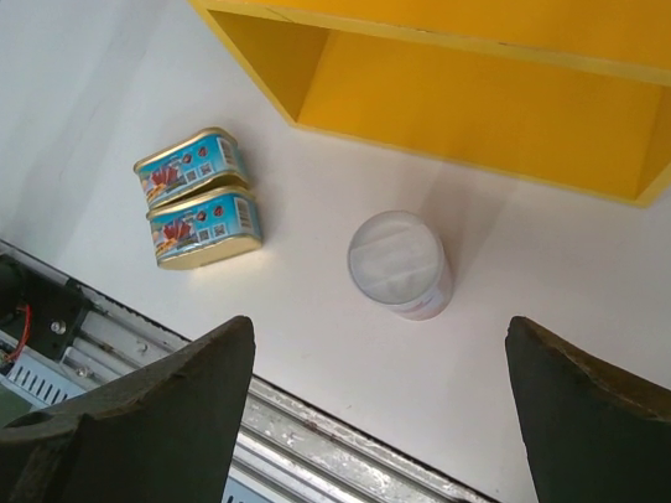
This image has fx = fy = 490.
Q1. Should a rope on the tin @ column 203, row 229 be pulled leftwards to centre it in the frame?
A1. No.

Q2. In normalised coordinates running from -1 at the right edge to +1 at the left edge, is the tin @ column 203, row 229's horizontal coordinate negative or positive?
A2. Positive.

